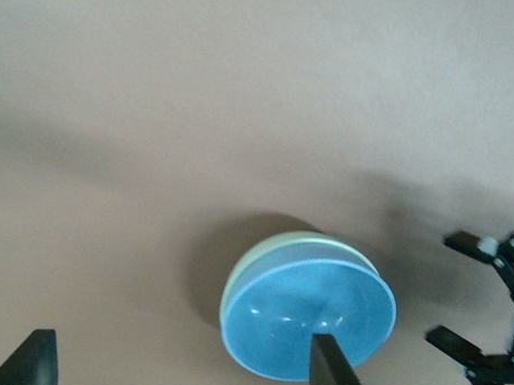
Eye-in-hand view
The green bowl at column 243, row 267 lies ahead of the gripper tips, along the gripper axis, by 16.6 centimeters.
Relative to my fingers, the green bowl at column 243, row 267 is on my right.
